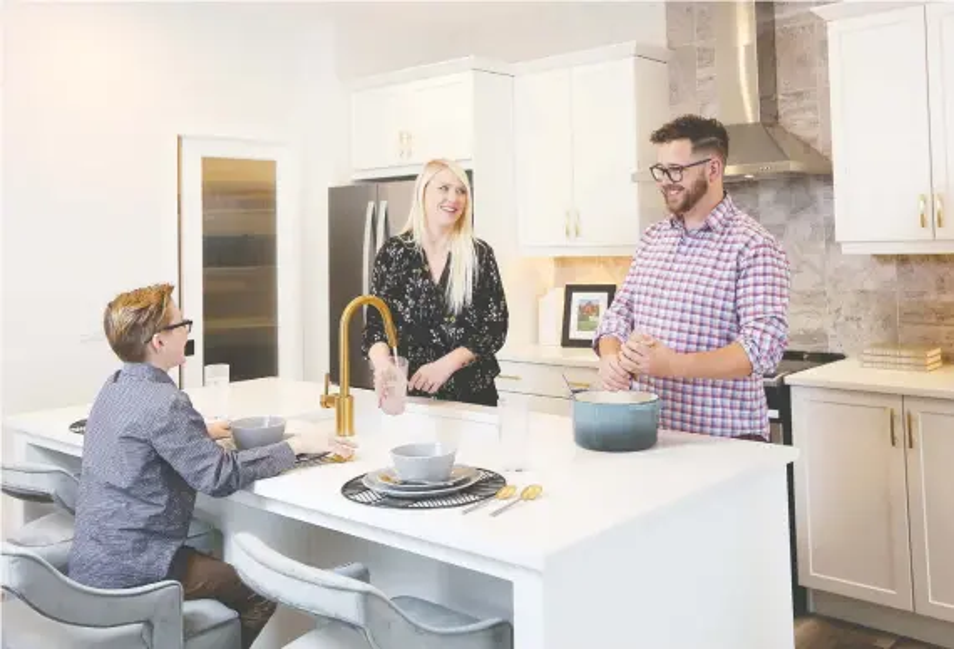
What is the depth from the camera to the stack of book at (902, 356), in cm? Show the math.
Edges: (861, 356), (942, 359)
Real size parallel to the image plane ≈ 30.3 cm
Size in pixels = √((942 - 861)² + (359 - 356)²) = 81 px
Focal length ≈ 880 px
Distance from the camera = focal length × real size / size in pixels = 880 × 30.3 / 81 = 329.2 cm
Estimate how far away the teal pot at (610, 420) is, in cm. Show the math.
Edges: (572, 419), (659, 419)
Real size parallel to the image plane ≈ 19.2 cm
Size in pixels = 659 - 572 = 87 px
Distance from the camera = focal length × real size / size in pixels = 880 × 19.2 / 87 = 194.2 cm
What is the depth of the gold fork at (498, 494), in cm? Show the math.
Edges: (461, 513), (516, 486)
Real size parallel to the image plane ≈ 11.2 cm
Size in pixels = √((516 - 461)² + (513 - 486)²) = 61 px
Distance from the camera = focal length × real size / size in pixels = 880 × 11.2 / 61 = 161.6 cm
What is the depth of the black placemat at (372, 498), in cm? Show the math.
Edges: (341, 494), (503, 486)
Real size parallel to the image plane ≈ 30.4 cm
Size in pixels = √((503 - 341)² + (494 - 486)²) = 162 px
Distance from the camera = focal length × real size / size in pixels = 880 × 30.4 / 162 = 165.1 cm
